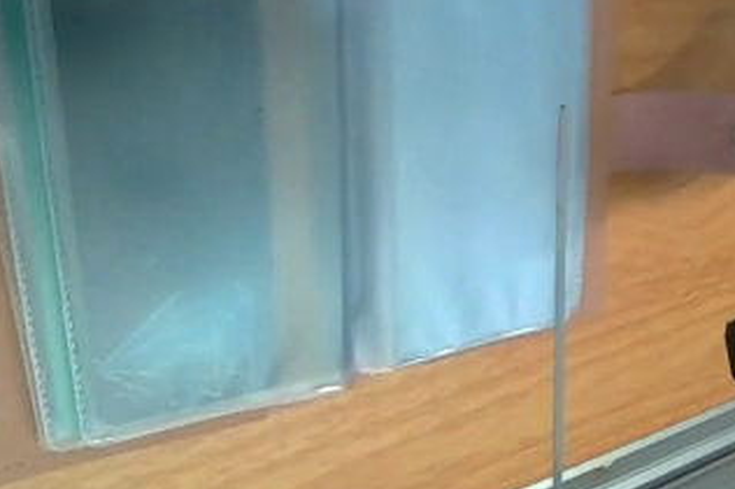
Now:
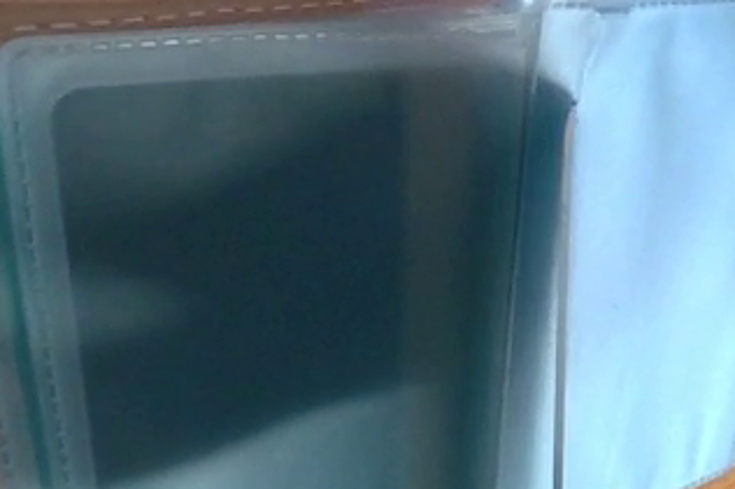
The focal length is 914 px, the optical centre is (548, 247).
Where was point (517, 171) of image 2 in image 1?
[367, 57]
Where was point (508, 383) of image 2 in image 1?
[371, 206]
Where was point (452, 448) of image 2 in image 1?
[331, 246]
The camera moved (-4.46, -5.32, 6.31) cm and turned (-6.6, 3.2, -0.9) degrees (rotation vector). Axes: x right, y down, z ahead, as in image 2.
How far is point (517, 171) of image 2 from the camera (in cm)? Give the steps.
Match in image 1: (367, 57)
Lens distortion: small
With the camera's turn undone = (367, 57) rotated by (6.6, -3.2, 0.9) degrees = (311, -63)
Parallax in y = -63 - 171 = -234 px
Pixels from centre = -63 - 247 = -310 px
Depth = (focal length * move down - pixels from centre * move ahead) / parallax = (914 * (-5.32) - (-310) * 6.31) / (-234) = (-4862.48 - (-1956.1)) / (-234) = -2906.38 / (-234) = 12.4 cm
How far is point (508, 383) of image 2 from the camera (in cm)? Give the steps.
Match in image 1: (371, 206)
Lens distortion: small
With the camera's turn undone = (371, 206) rotated by (6.6, -3.2, 0.9) degrees = (316, 95)
Parallax in y = 95 - 383 = -288 px
Pixels from centre = 95 - 247 = -152 px
Depth = (focal length * move down - pixels from centre * move ahead) / parallax = (914 * (-5.32) - (-152) * 6.31) / (-288) = (-4862.48 - (-959.12)) / (-288) = -3903.36 / (-288) = 13.6 cm
